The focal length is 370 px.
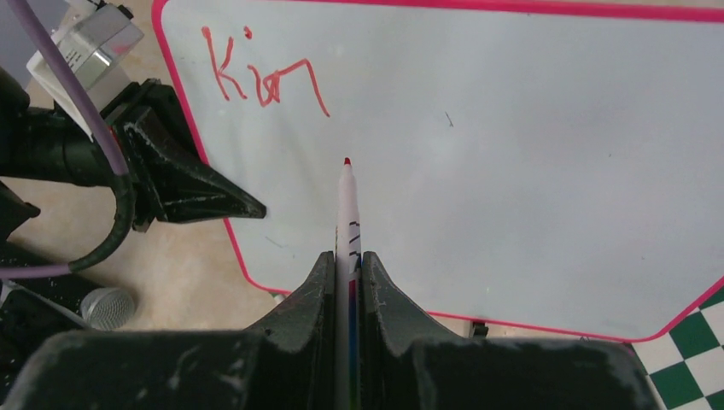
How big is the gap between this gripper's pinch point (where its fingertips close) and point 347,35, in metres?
0.135

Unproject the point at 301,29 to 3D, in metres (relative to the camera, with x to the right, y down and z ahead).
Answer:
(-0.034, -0.100, 0.207)

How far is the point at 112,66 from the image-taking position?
21.7 cm

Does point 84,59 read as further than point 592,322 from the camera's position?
No

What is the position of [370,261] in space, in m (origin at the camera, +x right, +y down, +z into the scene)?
(0.003, 0.018, 0.123)

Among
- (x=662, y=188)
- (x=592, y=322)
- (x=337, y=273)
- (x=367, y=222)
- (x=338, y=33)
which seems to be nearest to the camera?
(x=337, y=273)

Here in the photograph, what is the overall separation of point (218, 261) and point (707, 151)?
460 millimetres

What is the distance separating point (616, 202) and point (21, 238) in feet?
2.253

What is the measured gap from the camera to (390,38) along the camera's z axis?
21.6 cm

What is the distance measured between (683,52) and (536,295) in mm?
217

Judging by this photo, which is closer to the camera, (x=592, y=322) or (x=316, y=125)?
(x=316, y=125)

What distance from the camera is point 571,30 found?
0.640 feet

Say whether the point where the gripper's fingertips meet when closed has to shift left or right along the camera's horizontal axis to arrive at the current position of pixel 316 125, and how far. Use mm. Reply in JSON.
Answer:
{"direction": "left", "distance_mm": 28}

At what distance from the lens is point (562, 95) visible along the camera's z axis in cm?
21.7

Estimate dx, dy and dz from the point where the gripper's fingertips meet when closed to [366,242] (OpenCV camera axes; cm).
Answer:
(0.8, 1.1, 18.7)

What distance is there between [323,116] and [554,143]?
15.2 centimetres

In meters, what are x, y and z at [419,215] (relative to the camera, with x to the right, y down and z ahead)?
(0.047, 0.007, 0.303)

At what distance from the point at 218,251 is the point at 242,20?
12.32 inches

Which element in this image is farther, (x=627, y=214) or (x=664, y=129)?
(x=627, y=214)

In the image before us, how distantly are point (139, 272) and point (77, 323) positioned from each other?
0.348ft

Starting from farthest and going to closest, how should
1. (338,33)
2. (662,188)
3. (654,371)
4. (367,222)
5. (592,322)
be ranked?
(654,371) > (592,322) > (367,222) > (662,188) > (338,33)

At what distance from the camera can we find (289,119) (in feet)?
0.826

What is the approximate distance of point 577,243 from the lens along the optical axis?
0.937ft

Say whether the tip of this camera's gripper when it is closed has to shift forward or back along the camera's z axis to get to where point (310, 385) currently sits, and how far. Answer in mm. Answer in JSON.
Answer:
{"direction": "back", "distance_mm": 97}

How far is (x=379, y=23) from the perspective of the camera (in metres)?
0.212

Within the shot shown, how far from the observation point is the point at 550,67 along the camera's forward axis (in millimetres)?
209

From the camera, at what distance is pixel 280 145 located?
26.8 centimetres
